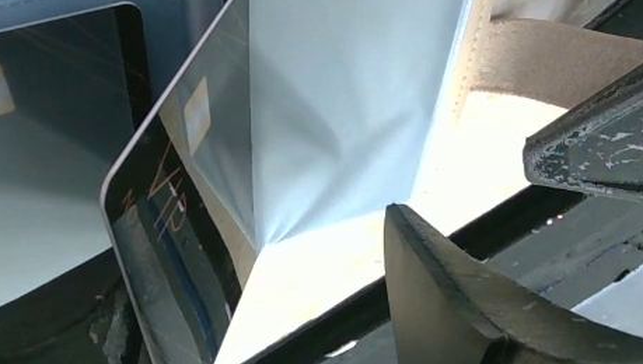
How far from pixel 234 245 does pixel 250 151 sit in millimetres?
23

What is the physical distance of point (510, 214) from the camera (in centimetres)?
26.2

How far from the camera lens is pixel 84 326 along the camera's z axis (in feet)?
0.244

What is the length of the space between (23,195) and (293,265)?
9.4cm

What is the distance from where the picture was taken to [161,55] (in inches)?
4.66

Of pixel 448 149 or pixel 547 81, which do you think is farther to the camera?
pixel 448 149

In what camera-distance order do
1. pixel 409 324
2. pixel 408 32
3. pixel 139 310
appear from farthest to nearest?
pixel 408 32 > pixel 409 324 > pixel 139 310

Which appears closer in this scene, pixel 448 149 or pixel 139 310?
pixel 139 310

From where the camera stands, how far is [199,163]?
120 millimetres

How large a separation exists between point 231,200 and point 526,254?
0.179 m

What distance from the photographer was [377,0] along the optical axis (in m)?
0.133

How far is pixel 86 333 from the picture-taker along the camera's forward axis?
72 millimetres

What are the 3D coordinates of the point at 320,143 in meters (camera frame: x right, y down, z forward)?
(-0.001, -0.010, 0.160)

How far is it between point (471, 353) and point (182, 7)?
7.9 centimetres

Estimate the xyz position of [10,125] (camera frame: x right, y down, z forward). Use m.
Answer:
(-0.061, -0.011, 0.114)

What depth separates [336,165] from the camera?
17.1 cm

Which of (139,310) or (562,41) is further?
(562,41)

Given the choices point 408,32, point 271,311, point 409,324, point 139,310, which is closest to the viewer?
point 139,310

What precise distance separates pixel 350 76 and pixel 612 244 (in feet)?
0.728

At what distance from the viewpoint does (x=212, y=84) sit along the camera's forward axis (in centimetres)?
11.9

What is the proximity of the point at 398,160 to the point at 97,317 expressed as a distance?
0.118m

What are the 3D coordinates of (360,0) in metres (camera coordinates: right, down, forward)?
(0.008, -0.040, 0.131)

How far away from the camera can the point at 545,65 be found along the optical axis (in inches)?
6.33
